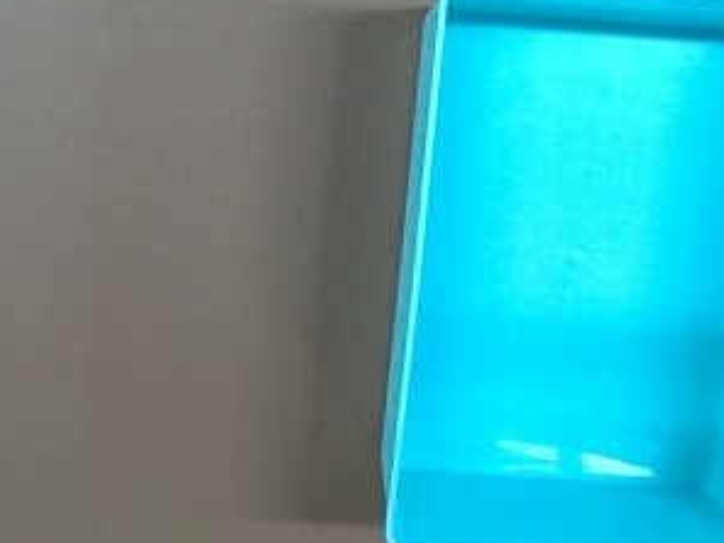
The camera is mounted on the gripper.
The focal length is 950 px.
Could you estimate how far the surface at x=419, y=123 is from the camera? In centimeters, please. Format: JSON
=> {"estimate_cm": 56.7}
From where this photo was taken, how far away is the bin near x=639, y=272? In centimeters, please. Format: JSON
=> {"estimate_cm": 64.0}
How far is the surface at x=419, y=59 from me, looking through this camera? In centimeters, please. Format: JSON
=> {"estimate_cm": 59.6}
What's the straight distance from the bin near x=639, y=272 over to the surface at x=106, y=223? In centimeters, please. Format: JSON
=> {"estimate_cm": 34.7}
What's the z-distance of the surface at x=162, y=55 from the camera? In centimeters, please. Format: JSON
=> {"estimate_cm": 57.6}
